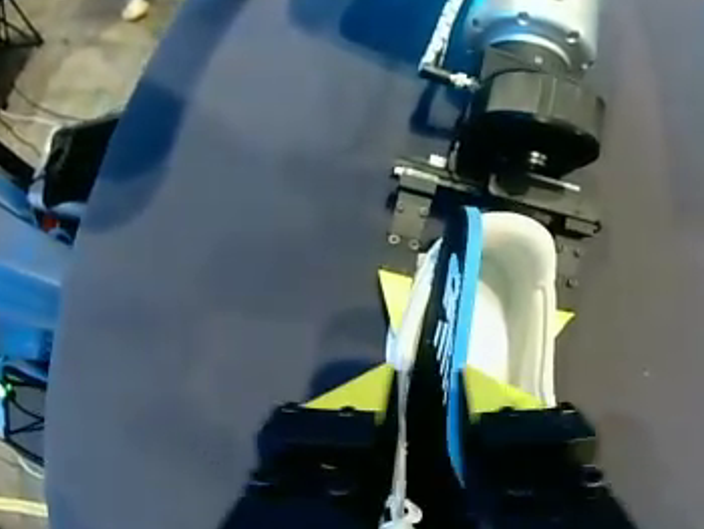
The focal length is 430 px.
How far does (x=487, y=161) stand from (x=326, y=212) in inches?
4.82

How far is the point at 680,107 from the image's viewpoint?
1.003 feet

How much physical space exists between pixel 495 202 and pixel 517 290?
0.073m

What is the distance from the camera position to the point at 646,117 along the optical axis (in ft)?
1.000

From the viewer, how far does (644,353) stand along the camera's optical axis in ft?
0.859

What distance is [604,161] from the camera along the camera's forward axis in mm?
298

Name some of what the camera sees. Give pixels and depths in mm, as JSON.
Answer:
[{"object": "insole", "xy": [457, 300], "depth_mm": 135}]

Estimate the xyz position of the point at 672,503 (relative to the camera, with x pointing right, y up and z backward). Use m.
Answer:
(0.242, -0.210, -0.229)

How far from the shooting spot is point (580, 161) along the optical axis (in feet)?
0.625

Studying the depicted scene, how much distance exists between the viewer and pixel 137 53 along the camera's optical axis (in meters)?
1.300

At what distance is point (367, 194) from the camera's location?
0.304 metres

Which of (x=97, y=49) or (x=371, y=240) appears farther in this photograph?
(x=97, y=49)

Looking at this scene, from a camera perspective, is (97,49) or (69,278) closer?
(69,278)

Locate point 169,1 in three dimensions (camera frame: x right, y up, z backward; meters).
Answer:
(-0.791, 1.004, -1.354)

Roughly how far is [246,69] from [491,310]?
0.289 metres

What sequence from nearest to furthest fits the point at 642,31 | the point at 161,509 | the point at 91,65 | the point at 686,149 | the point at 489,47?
the point at 489,47
the point at 161,509
the point at 686,149
the point at 642,31
the point at 91,65

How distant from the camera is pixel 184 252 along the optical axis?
0.302m

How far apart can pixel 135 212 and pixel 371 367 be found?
0.718 ft
